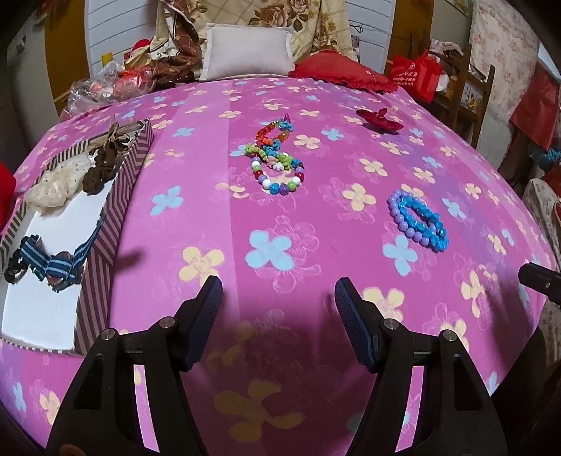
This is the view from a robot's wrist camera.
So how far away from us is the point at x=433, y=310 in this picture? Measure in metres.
0.133 metres

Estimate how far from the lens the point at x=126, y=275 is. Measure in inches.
5.5 inches

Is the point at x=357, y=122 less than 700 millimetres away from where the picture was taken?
yep

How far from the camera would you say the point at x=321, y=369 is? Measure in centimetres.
11.0 centimetres

